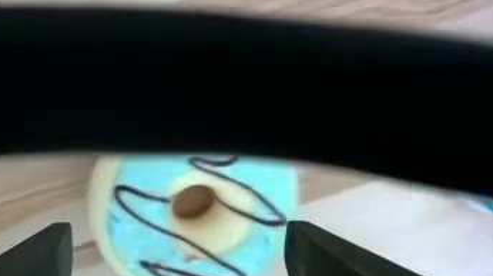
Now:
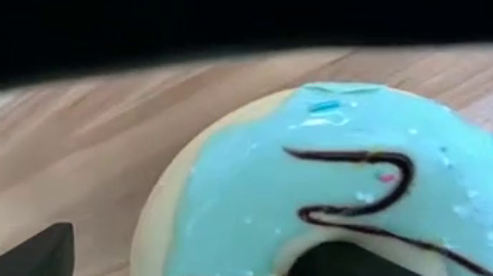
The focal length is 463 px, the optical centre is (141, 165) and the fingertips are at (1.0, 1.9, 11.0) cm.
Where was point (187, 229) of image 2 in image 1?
[129, 163]
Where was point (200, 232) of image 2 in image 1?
[137, 164]
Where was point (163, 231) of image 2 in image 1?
[115, 163]
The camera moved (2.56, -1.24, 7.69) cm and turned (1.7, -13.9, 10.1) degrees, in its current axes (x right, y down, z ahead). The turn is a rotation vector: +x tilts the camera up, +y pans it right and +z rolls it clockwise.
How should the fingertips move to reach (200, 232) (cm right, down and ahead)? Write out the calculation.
Match in image 1: (137, 164)
Lens distortion: small
Without the rotation = (137, 164) rotated by (-1.7, 13.9, -10.1) degrees = (252, 169)
Parallax in y = 169 - 232 = -63 px
Pixels from centre = 169 - 165 = 4 px
Depth = (focal length * move down - pixels from centre * move ahead) / parallax = (463 * (-1.24) - 4 * 7.69) / (-63) = (-574.12 - 30.76) / (-63) = -604.88 / (-63) = 9.6 cm
Right of the camera = (x - centre x) * depth / focal length = (200 - 141) * 9.6 / 463 = 1.2 cm
Down from the camera = (y - centre y) * depth / focal length = (232 - 165) * 9.6 / 463 = 1.4 cm
Offset = (right, down, depth) - fingertips = (1.2, 1.4, 9.6) - (1.0, 1.9, 11.0) = (0.2, -0.5, -1.4) cm
Between the fingers? yes
